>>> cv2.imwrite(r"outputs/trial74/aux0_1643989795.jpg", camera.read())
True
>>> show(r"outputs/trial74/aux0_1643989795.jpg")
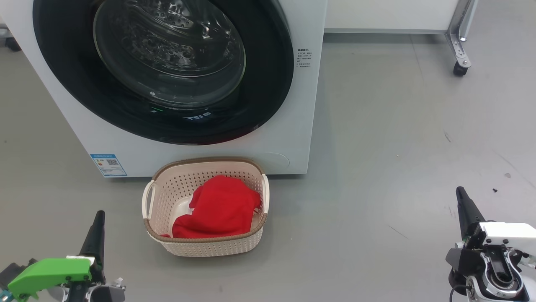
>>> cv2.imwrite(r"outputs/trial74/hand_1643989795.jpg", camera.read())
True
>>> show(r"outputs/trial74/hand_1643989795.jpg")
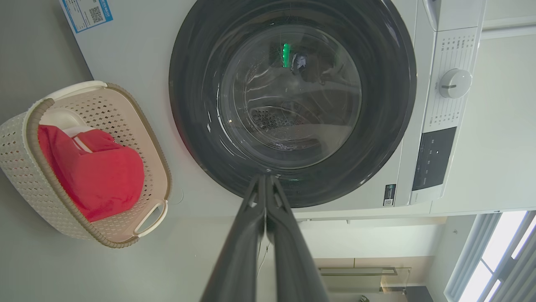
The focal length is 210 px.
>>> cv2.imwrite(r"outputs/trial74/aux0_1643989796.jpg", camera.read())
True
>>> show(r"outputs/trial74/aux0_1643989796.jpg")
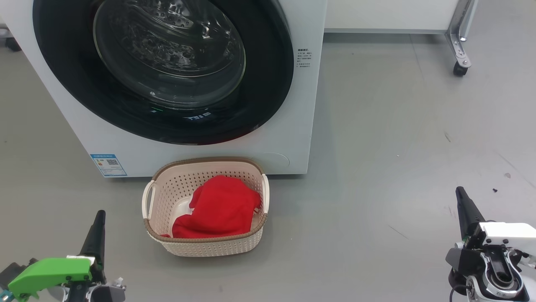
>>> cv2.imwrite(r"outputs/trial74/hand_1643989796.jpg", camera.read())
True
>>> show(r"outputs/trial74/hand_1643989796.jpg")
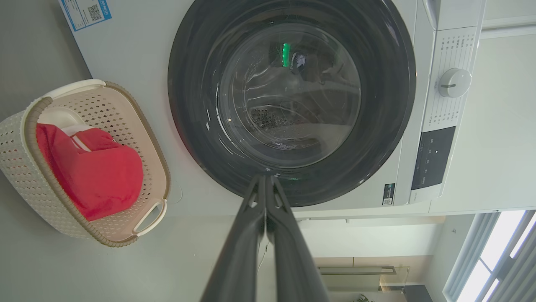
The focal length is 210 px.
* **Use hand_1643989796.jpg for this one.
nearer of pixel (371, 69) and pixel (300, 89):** pixel (371, 69)
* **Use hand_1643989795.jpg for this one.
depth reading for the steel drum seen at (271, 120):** 476 mm
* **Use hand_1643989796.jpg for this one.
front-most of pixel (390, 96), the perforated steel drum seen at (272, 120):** pixel (390, 96)
